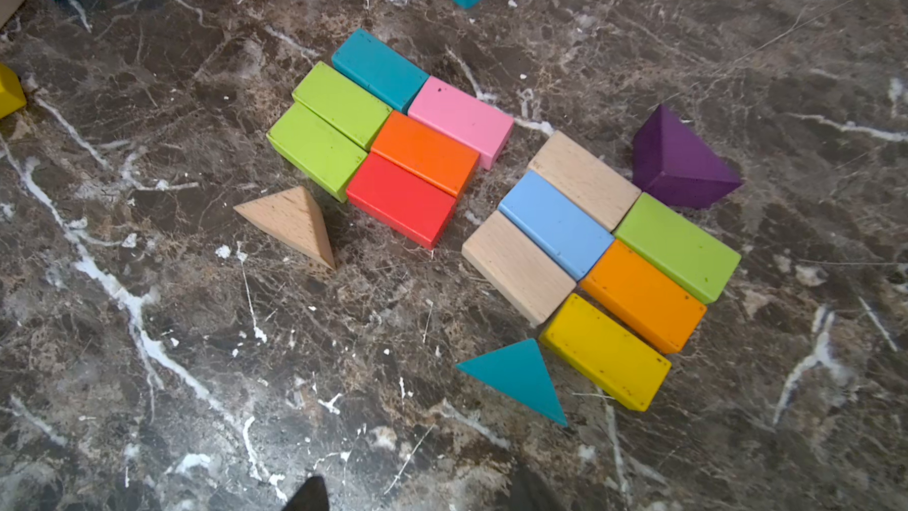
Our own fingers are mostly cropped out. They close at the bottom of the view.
### If I'm the end effector, what's the offset to the purple wedge at (684, 159) from my fingertips?
Right 5.4 inches; up 2.7 inches; forward 5.1 inches

### What planar move lines the claw up with the bare-wood wedge at (292, 223), no forward motion?
Left 2.8 inches; up 1.6 inches

### How much further along its pointing direction must the tool tip go to reach the level of the loose teal wedge at (518, 374)?
2.7 inches

### What is the forward (approach-axis) distance from the jaw tips to the bare-wood wedge at (292, 223)?
4.6 inches

### How far is the loose teal wedge at (518, 374) laterally from where the fingertips are?
Right 1.8 inches

